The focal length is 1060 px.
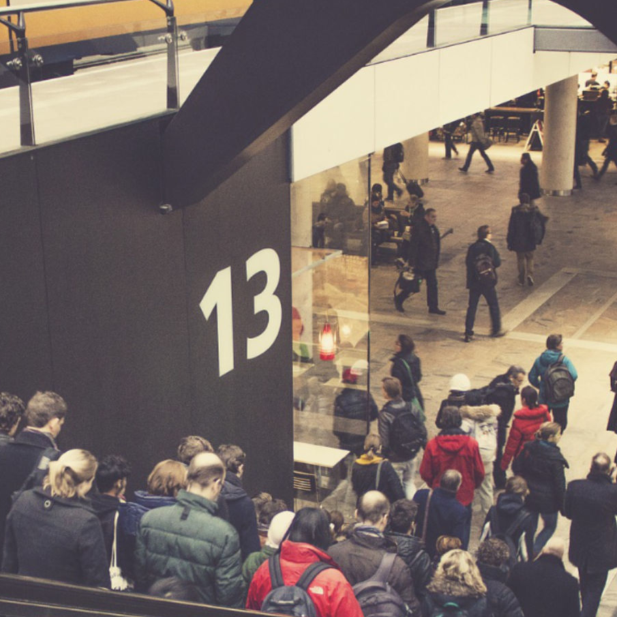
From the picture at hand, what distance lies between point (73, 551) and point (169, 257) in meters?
3.69

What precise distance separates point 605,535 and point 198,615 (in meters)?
5.51

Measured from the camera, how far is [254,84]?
6.88 m

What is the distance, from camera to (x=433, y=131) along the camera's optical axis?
32.1m

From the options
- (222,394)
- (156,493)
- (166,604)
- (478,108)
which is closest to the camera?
(166,604)

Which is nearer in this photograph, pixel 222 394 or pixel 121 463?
pixel 121 463

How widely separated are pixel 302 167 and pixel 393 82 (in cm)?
143

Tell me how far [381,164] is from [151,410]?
17.2m

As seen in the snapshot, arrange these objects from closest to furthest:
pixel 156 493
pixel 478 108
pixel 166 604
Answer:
pixel 166 604 < pixel 156 493 < pixel 478 108

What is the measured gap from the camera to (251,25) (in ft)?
21.9

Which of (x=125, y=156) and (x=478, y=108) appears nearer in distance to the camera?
(x=125, y=156)

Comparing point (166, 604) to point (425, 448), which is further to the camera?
point (425, 448)

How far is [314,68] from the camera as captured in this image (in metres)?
6.53

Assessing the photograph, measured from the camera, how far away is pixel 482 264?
562 inches

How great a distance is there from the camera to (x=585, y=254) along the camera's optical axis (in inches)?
768

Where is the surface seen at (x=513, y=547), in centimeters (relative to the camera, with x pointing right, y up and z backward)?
(149, -174, -767)

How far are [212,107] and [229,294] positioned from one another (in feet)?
6.43

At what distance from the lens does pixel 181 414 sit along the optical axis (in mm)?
8158

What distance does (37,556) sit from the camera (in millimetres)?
4520

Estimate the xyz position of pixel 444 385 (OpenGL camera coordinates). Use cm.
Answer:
(169, -96, -1318)

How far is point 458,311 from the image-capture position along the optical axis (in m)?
16.2

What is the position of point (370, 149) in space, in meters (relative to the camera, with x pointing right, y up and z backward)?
(0.57, 1.47, -9.83)

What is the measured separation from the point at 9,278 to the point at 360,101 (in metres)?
4.30
